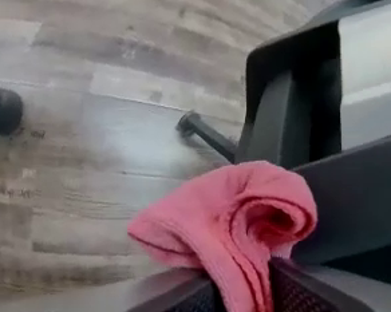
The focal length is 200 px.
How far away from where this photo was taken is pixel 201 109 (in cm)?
63.0

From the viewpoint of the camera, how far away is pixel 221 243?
0.088m

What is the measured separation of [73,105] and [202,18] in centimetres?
54.2

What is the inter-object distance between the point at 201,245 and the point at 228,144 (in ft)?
1.344

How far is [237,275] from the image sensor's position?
0.268 ft

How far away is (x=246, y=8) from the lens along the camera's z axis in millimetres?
782

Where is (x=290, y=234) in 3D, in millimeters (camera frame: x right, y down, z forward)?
(47, 41, 90)

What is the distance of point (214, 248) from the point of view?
86 millimetres

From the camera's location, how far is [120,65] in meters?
0.581

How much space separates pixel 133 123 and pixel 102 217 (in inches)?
10.08

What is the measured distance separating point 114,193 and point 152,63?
1.279 feet

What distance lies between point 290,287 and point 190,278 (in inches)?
1.75

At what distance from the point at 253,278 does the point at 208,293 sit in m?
0.022

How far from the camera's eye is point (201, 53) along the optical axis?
66.6 centimetres

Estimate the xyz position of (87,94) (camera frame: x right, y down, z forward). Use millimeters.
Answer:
(-301, -165, 545)

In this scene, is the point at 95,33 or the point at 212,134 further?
the point at 95,33

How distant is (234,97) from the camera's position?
67.4 centimetres

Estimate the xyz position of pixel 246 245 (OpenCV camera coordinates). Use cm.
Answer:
(2.3, 4.4, 9.0)

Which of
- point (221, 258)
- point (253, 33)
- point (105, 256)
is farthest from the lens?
point (253, 33)

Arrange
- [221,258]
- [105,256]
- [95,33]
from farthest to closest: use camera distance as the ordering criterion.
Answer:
1. [95,33]
2. [105,256]
3. [221,258]

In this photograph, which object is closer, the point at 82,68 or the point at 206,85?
the point at 82,68

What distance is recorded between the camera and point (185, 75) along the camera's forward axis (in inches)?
24.98

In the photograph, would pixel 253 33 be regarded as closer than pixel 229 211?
No
